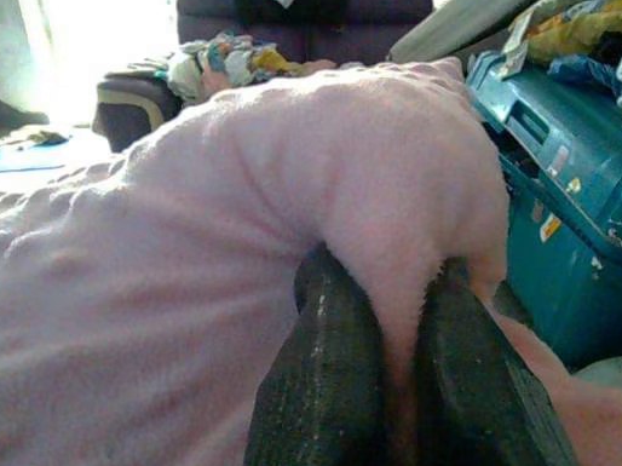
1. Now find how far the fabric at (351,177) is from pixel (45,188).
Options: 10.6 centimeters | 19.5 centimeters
10.6 centimeters
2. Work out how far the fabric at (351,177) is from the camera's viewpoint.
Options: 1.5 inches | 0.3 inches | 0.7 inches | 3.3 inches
3.3 inches
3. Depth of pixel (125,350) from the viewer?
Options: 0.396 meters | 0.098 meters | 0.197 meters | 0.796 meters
0.098 meters
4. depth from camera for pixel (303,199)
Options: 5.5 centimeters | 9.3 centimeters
9.3 centimeters
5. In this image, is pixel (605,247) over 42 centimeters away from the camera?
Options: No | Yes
Yes
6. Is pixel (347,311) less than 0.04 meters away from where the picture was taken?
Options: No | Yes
No
